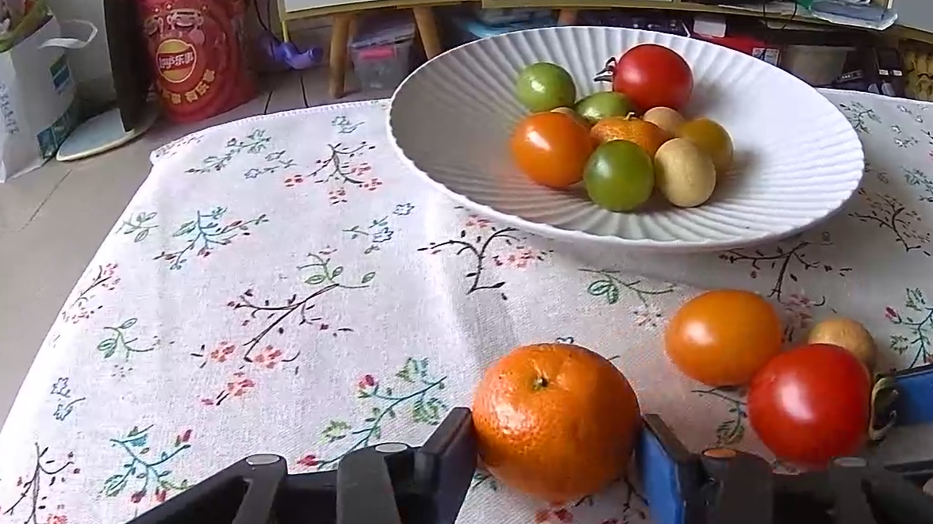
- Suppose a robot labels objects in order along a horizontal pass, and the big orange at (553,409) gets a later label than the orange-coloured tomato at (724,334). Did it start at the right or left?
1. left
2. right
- 2.
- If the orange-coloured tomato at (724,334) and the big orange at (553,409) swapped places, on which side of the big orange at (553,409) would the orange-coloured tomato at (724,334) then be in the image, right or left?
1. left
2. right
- 1.
